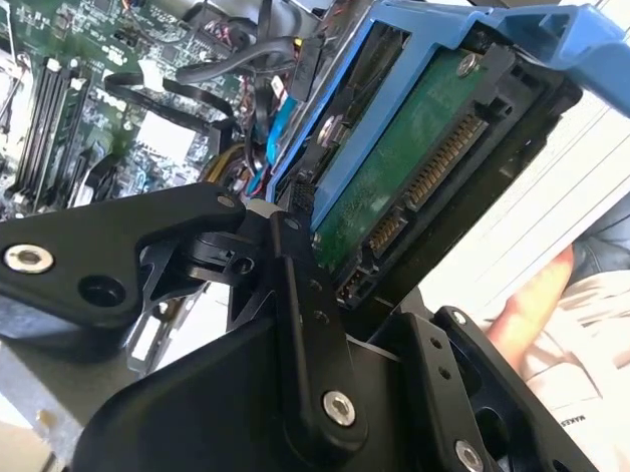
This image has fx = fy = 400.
Tell me the distance from the viewpoint to the spot at pixel (357, 260).
(A) 8.8 in
(B) 4.2 in
(C) 6.1 in
B
Tell me the distance from the viewpoint to the spot at pixel (144, 215).
(A) 6.9 in
(B) 3.4 in
B
Tell me the distance from the viewpoint to the spot at pixel (382, 35).
(A) 5.8 in
(B) 3.1 in
(C) 1.7 in
(D) 10.7 in
A
Tell me the distance from the viewpoint to the spot at pixel (413, 15).
(A) 1.5 in
(B) 4.9 in
(C) 2.7 in
B
Tell me the distance from the viewpoint to the spot at pixel (397, 255).
(A) 2.6 in
(B) 1.7 in
(C) 1.1 in
(D) 4.0 in
D
